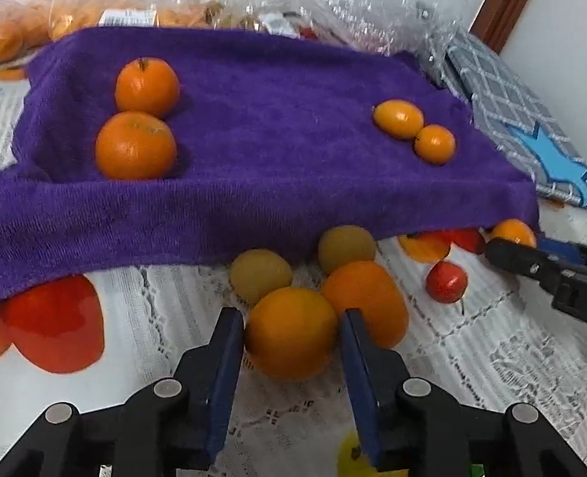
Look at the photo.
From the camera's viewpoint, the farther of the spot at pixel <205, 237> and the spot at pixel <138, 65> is the spot at pixel <138, 65>.
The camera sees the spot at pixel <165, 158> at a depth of 16.6 cm.
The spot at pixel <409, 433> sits 7.0 cm from the camera.
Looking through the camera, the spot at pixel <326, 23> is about 35.3 cm away.
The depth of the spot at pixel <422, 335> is 16.9 cm.
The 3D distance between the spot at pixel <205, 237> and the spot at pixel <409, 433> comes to 11.1 cm.
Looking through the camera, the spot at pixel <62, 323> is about 12.0 cm away.
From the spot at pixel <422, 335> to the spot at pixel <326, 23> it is 34.0 cm.
